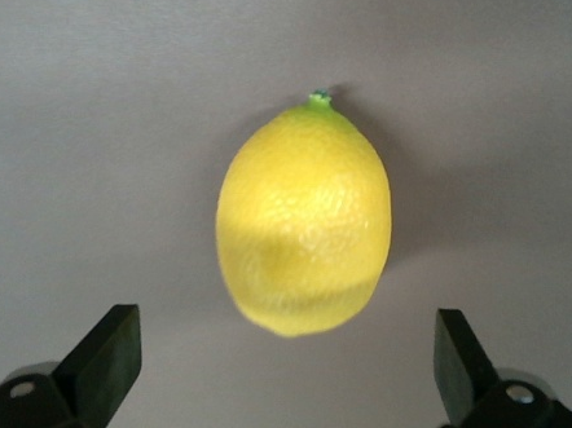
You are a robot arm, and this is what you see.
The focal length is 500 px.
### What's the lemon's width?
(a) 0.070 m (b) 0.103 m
a

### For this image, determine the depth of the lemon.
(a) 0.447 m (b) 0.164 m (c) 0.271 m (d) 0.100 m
b

